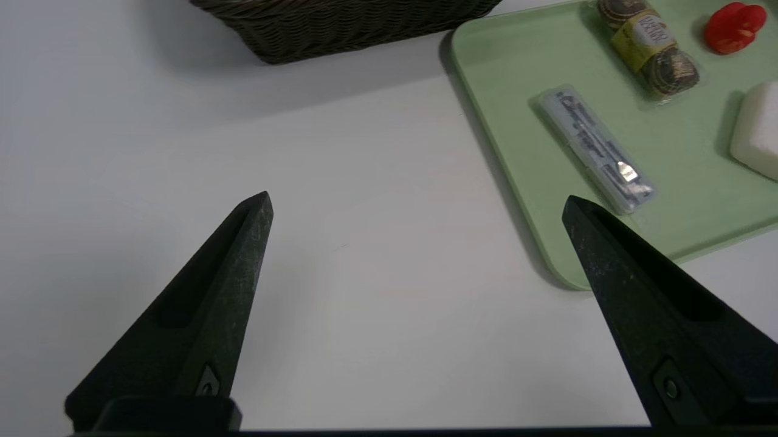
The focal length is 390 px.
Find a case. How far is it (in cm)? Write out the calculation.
Position in the image: (598, 149)
Edge pixels: (548, 91), (640, 206)
Apparent size = sqrt((640 - 548)**2 + (206 - 91)**2) = 147 px
Real size ~ 12.5 cm
Distance = focal length * real size / apparent size = 390 * 12.5 / 147 = 33.2 cm
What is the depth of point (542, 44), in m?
0.380
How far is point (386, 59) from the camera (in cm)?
36.2
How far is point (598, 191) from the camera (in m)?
0.332
